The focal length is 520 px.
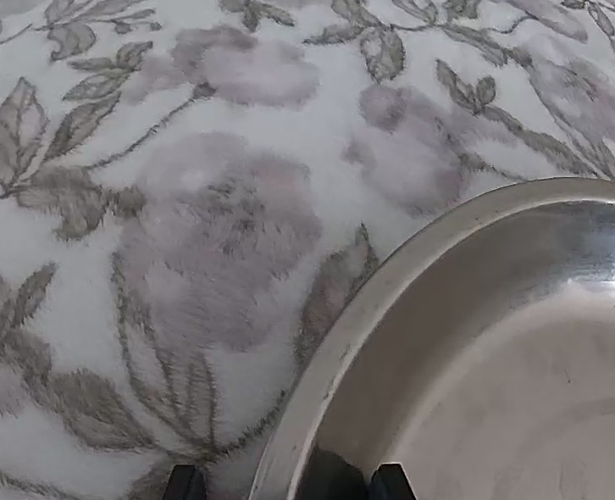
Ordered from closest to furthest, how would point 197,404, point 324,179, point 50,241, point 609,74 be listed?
point 197,404 → point 50,241 → point 324,179 → point 609,74

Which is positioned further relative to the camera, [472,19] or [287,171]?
[472,19]

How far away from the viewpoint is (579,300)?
0.495 feet

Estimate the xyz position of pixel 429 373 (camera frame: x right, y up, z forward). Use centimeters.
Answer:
(3.2, -3.2, 13.2)

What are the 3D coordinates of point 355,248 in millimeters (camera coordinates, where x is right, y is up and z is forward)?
(15, 1, 158)

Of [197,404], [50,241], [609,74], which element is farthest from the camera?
[609,74]

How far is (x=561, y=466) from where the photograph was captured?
0.125 metres

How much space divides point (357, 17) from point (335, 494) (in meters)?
0.207

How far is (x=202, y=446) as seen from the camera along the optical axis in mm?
122

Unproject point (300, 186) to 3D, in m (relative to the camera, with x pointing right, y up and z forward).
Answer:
(-0.002, 0.021, 0.169)

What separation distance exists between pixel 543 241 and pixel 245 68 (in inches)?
5.09

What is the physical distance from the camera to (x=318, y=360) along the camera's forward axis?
0.355ft

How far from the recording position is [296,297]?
147mm

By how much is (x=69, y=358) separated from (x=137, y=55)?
133 millimetres

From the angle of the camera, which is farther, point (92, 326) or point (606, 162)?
point (606, 162)

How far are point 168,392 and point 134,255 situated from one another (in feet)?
0.145

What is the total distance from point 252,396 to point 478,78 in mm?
170

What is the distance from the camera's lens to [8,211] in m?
0.154

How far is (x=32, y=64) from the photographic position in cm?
19.7

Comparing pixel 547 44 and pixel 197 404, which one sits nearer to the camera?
pixel 197 404

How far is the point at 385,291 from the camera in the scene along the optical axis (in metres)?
0.119

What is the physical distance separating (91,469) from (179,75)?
149 millimetres

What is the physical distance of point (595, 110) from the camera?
220 millimetres
